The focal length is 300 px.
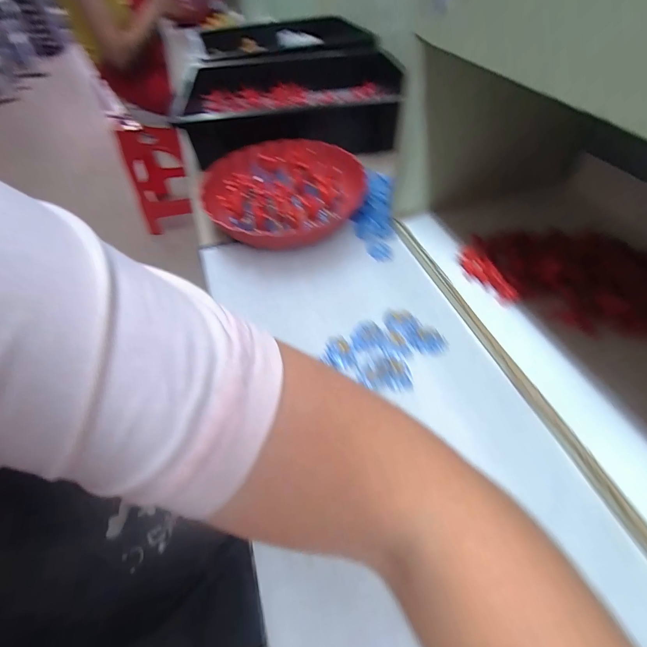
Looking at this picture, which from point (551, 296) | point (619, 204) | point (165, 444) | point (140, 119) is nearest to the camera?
point (165, 444)

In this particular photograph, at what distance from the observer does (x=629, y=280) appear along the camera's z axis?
1.055 ft

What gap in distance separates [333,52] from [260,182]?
1.530 feet

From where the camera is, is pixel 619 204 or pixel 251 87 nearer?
pixel 619 204

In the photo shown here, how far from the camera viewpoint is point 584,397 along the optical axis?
30.5 centimetres

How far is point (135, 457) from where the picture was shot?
0.296 ft

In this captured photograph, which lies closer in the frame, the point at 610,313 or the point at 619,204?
the point at 610,313

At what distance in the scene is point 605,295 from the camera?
320mm

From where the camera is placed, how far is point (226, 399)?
0.097 m

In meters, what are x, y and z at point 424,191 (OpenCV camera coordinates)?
(0.139, -0.182, 0.419)

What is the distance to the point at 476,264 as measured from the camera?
0.363 m

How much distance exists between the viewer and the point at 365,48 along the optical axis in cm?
68.8

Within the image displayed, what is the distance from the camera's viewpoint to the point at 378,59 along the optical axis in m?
0.727

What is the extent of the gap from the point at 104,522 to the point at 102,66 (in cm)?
161.7

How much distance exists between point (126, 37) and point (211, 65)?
564mm

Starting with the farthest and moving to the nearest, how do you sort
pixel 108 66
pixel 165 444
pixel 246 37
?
pixel 108 66 > pixel 246 37 > pixel 165 444

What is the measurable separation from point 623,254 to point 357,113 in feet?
1.454

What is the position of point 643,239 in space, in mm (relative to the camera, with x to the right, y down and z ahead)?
(398, -105, 377)

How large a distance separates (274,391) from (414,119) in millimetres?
370

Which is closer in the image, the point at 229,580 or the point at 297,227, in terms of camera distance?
the point at 229,580

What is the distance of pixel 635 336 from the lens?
310mm

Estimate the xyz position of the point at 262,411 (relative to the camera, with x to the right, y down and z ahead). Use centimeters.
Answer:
(-2.1, 3.0, 10.3)
